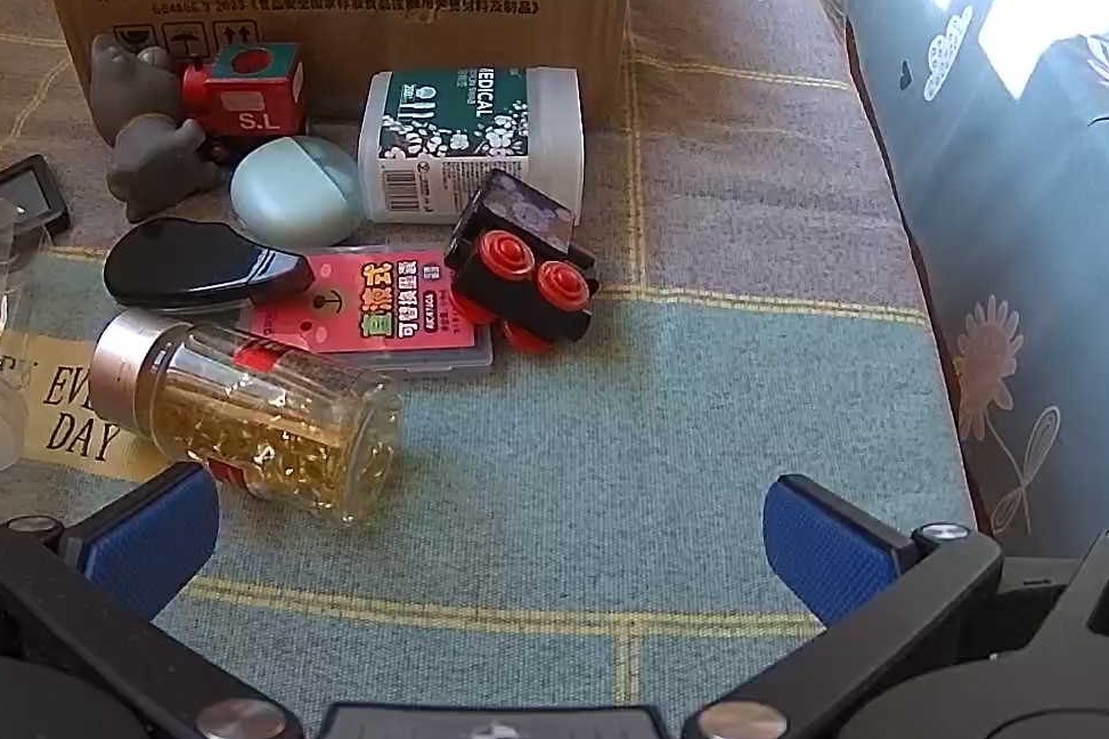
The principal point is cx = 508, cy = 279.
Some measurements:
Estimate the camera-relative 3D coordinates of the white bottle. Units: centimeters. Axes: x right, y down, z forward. (-2.0, -5.4, 30.7)
